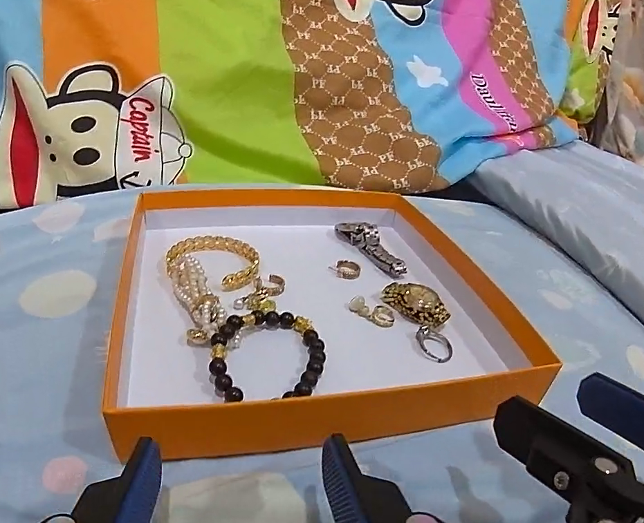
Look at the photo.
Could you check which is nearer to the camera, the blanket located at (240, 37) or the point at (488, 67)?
The blanket located at (240, 37)
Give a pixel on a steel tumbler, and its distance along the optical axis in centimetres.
Not in the image
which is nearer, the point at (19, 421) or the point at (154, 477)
The point at (154, 477)
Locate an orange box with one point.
(330, 421)
